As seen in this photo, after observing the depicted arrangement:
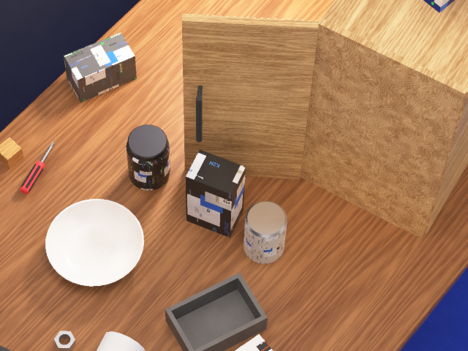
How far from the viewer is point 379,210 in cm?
254.2

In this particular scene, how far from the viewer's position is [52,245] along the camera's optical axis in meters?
2.491

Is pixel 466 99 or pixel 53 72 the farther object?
pixel 53 72

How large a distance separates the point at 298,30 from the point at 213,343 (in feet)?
1.860

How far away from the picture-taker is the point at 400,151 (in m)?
2.350

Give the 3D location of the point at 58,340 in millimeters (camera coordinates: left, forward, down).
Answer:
(305, 2411, 287)

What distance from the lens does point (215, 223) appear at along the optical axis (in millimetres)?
2510

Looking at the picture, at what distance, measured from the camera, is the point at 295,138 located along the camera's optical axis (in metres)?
2.472

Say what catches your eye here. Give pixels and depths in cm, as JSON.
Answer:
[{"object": "bowl", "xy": [94, 242], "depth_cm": 252.0}, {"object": "box", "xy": [100, 67], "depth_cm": 262.3}]

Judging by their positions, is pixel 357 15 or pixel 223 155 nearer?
pixel 357 15

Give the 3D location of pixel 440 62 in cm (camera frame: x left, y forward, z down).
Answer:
(-32.1, 215.4, -17.6)

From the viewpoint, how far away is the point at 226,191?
7.862 ft

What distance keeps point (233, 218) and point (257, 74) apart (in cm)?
31.4

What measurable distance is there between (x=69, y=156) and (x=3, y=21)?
409 millimetres

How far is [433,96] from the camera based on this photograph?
2.174 meters

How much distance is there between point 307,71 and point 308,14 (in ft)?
1.736

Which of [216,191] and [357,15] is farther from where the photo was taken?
[216,191]

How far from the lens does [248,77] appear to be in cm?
231.3
